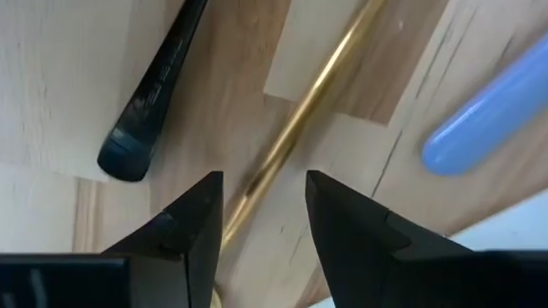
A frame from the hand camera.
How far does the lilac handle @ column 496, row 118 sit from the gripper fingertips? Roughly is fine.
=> 8 centimetres.
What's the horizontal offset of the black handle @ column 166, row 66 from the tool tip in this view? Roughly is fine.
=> 3 centimetres to the left.
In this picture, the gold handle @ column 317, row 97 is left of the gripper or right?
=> That's right.
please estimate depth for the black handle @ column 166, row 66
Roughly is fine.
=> The depth is 10 centimetres.
